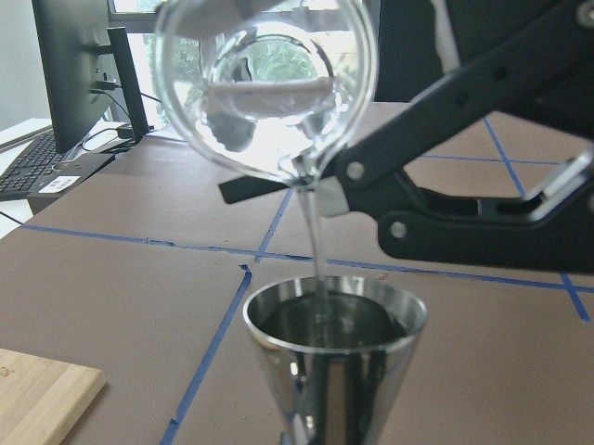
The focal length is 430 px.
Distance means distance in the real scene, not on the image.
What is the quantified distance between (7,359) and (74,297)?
118mm

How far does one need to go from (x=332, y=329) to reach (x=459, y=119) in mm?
103

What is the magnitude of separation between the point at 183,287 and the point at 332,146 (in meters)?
0.455

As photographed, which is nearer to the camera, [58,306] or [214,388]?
[214,388]

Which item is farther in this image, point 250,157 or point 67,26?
point 67,26

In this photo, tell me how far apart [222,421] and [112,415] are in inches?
3.99

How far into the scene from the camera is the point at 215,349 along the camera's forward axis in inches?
18.11

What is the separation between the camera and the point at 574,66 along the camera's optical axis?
0.102m

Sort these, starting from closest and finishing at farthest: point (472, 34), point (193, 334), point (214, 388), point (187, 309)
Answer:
point (472, 34)
point (214, 388)
point (193, 334)
point (187, 309)

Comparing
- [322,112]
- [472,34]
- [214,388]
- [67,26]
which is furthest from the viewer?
[67,26]

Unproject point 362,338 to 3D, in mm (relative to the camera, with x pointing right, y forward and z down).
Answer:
(27, 179, 47)

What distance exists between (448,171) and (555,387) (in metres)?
0.497

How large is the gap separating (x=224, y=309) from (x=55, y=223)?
36.4cm

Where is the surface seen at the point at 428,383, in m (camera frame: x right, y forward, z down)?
(0.126, 0.417, 0.153)

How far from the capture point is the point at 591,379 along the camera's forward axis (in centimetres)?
41.6

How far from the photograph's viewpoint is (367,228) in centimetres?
66.2

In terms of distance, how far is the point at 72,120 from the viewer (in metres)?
0.881

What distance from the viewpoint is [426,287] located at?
1.769ft

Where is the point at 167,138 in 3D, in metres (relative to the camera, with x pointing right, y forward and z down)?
(-0.309, 1.028, -0.206)

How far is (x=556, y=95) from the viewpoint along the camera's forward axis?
0.108 metres

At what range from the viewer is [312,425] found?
0.524 feet

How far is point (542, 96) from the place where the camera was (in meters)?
0.109

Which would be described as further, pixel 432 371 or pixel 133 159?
pixel 133 159
